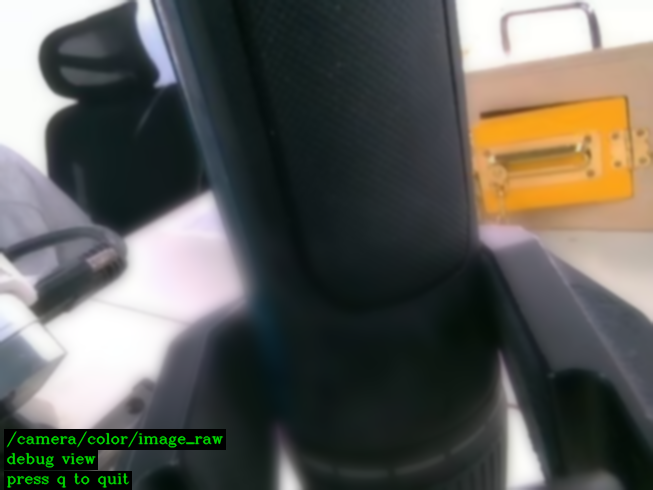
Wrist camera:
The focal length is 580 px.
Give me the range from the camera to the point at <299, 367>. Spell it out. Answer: Three inches
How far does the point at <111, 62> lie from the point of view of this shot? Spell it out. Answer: Thirty-seven inches
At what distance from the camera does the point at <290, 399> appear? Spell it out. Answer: Three inches
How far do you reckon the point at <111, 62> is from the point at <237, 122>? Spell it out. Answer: Thirty-nine inches
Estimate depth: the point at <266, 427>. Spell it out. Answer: Three inches
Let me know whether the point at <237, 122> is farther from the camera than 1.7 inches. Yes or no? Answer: Yes
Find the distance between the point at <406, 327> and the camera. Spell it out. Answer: Three inches
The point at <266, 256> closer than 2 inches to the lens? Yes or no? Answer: No
